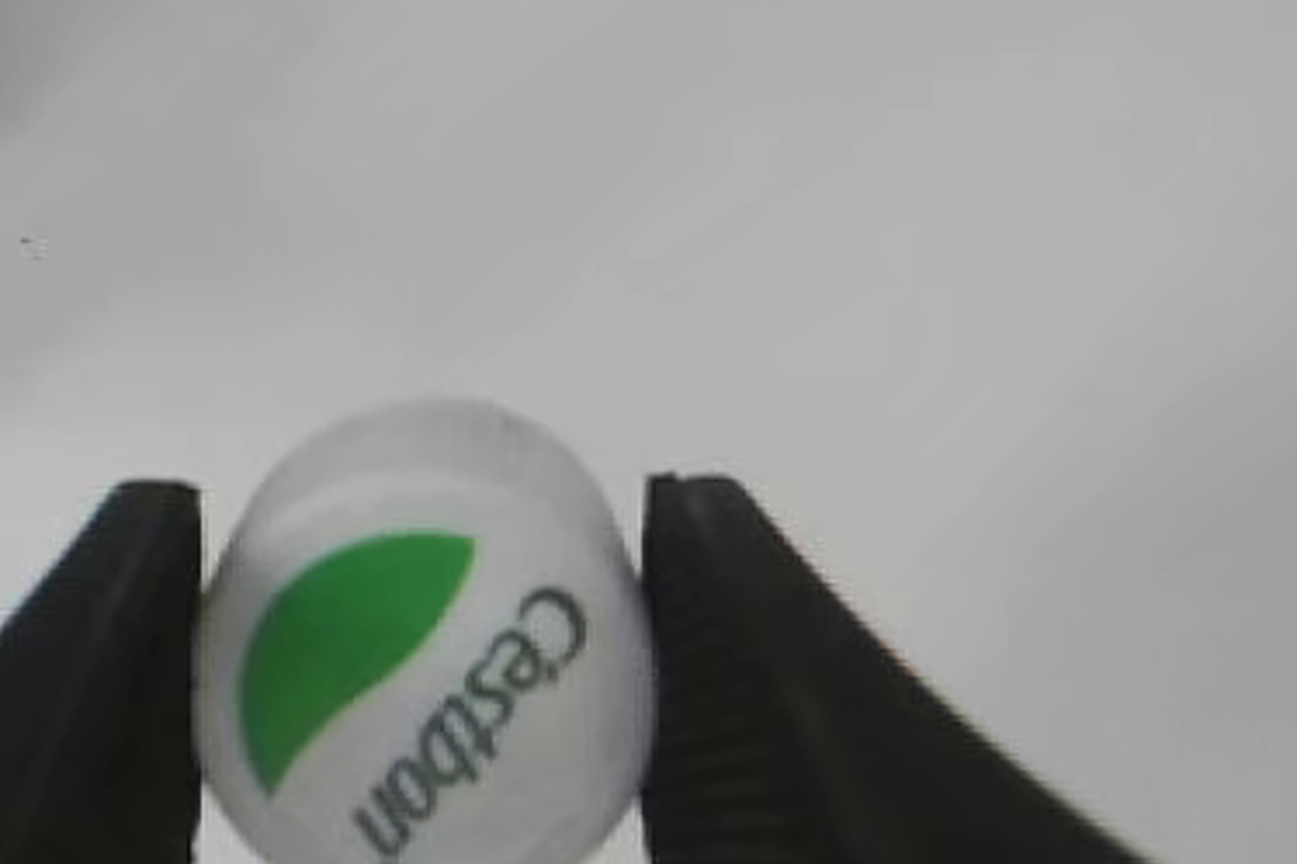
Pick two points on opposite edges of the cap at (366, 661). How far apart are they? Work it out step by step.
Actual size ≈ 3.0 cm
Endpoints: (195, 661), (650, 661)
Size in the image = 650 - 195 = 455 px
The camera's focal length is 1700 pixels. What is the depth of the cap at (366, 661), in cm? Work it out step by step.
Distance from the camera = focal length × actual size / size in the image = 1700 × 3.0 / 455 = 11.2 cm
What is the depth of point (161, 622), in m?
0.101
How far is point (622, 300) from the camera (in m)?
0.352
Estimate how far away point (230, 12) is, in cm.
33.6
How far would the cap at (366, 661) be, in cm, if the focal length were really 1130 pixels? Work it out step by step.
Distance from the camera = focal length × actual size / size in the image = 1130 × 3.0 / 455 = 7.5 cm
